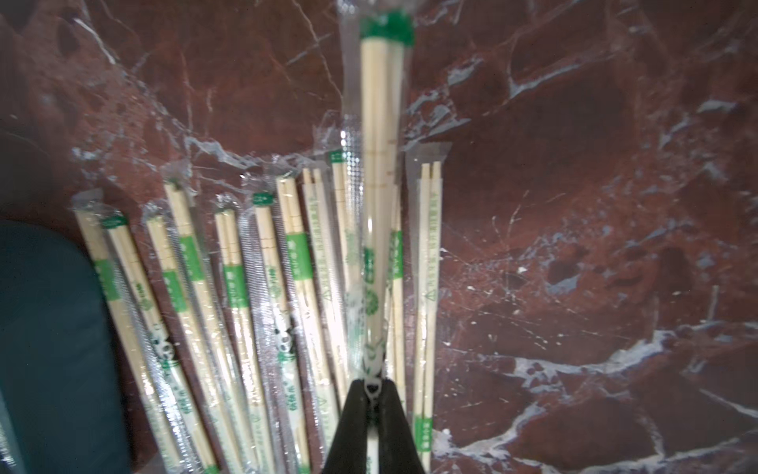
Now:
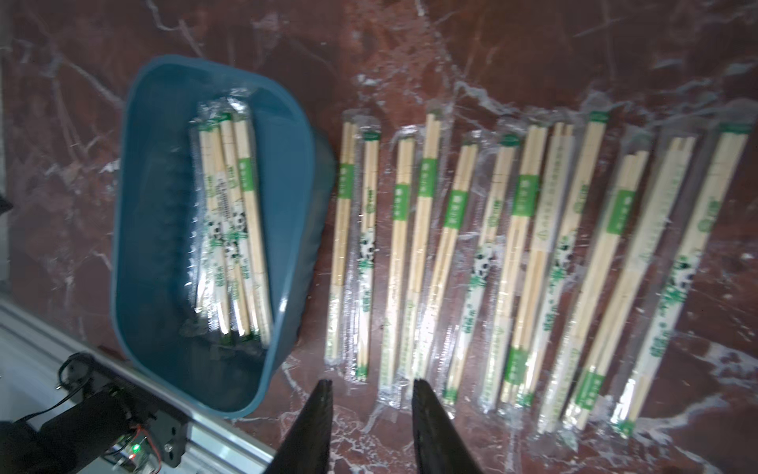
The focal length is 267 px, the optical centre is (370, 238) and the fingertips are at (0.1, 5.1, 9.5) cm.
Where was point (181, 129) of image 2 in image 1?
out of view
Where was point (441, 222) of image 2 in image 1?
[229, 302]
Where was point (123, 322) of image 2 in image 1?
out of view
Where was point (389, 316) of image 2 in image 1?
[213, 412]
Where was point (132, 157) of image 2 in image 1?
out of view
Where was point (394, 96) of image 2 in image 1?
[124, 168]
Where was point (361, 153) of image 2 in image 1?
[110, 245]
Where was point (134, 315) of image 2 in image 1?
out of view
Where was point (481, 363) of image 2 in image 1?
[321, 433]
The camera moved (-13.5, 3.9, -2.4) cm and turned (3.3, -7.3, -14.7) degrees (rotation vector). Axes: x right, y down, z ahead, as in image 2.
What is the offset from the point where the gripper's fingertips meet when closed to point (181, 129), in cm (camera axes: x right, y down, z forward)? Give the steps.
In image 1: out of view, so can't triangulate
Estimated depth ≈ 23.7 cm
Right of the camera ≈ -16.8 cm
Down from the camera ≈ -9.0 cm
Offset = (right, down, depth) - fingertips = (-16.8, -9.0, 23.7) - (0.1, 5.1, 9.5) = (-16.9, -14.1, 14.2) cm
Would the fingertips close on that exact spot? no
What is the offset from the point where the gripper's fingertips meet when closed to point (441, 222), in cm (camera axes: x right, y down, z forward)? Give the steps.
In image 1: (229, 302)
Lens distortion: small
Without the rotation = (229, 302) rotated by (-3.3, 7.3, 14.7) degrees = (256, 282)
Parallax in x = 256 - 441 = -185 px
Pixels from centre = 256 - 370 = -114 px
Depth = (focal length * move right - pixels from centre * move ahead) / parallax = (267 * (-13.5) - (-114) * (-2.4)) / (-185) = (-3604.5 - 273.6) / (-185) = -3878.1 / (-185) = 21.0 cm
Right of the camera ≈ 5.6 cm
Down from the camera ≈ -1.1 cm
Offset = (right, down, depth) - fingertips = (5.6, -1.1, 21.0) - (0.1, 5.1, 9.5) = (5.5, -6.2, 11.5) cm
Would the fingertips close on that exact spot? no
